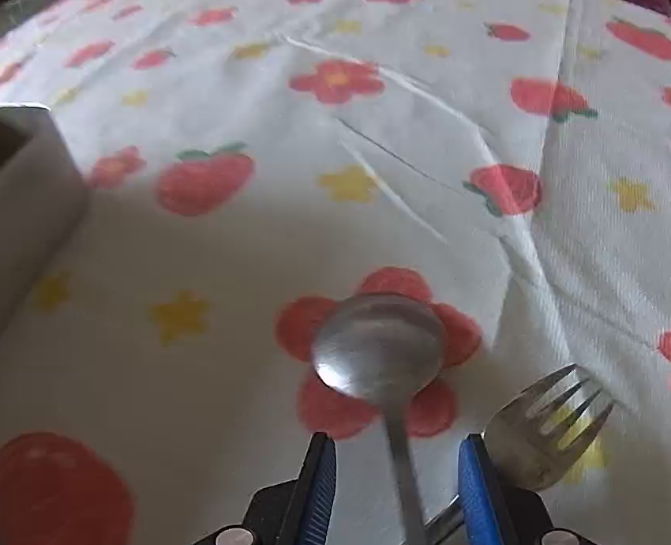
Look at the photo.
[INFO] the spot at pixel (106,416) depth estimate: 15.4 cm
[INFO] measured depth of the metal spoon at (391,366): 14.0 cm
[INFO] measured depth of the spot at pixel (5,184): 17.0 cm
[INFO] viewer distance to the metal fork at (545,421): 13.0 cm
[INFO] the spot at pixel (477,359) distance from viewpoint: 15.5 cm
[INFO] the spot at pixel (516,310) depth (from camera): 16.6 cm
